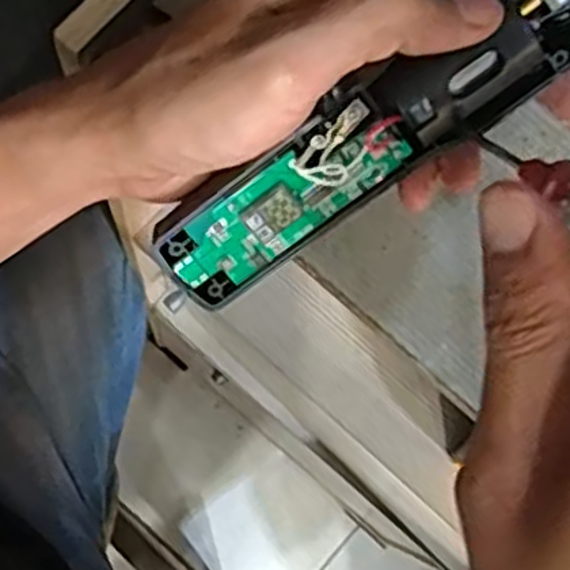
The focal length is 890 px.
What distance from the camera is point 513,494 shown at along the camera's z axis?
0.629 ft

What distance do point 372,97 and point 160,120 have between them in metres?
0.069

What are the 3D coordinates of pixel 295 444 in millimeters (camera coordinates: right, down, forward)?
(11, 210, 1176)

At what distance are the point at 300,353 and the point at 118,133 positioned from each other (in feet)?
1.111

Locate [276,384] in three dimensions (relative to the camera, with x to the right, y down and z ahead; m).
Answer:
(-0.010, 0.094, 0.840)

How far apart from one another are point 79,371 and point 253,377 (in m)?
0.229

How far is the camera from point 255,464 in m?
1.199

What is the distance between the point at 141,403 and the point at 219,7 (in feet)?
3.206

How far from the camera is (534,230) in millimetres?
201

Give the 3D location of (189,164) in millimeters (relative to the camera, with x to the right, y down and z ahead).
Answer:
(-30, -37, 269)

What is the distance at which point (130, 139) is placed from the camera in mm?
267

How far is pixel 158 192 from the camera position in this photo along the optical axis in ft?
0.993

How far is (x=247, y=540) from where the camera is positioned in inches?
45.88

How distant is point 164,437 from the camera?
1.185 m

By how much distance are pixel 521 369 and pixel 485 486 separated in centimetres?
2.6

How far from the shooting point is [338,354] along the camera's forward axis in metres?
0.584

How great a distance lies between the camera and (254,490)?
119.7 cm
